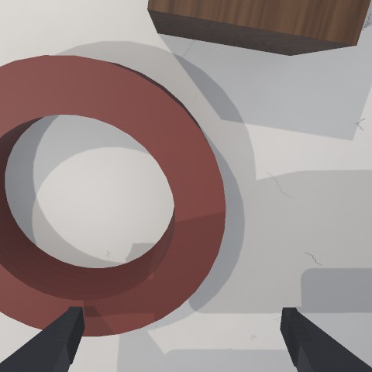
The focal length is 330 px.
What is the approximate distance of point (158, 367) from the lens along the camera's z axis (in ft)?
0.583

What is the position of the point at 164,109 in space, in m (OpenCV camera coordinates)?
(-0.007, -0.026, 0.110)

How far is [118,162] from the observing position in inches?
5.51

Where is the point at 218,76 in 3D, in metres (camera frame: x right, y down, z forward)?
(0.013, -0.043, 0.130)

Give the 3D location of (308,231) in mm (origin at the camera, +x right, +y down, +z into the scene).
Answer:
(56, 21, 153)

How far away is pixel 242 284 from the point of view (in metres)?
0.162

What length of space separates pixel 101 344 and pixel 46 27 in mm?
153

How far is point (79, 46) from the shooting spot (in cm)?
12.5

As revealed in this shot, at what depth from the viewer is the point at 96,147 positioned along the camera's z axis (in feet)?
0.451

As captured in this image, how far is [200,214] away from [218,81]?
53mm

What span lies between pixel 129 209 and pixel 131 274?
0.029 metres

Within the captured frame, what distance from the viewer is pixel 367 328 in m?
0.173

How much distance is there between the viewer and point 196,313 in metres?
0.167

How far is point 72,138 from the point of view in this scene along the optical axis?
5.35 inches

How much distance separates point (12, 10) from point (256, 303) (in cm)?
16.6

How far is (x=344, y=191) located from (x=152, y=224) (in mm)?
87

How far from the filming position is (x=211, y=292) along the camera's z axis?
16.3 cm
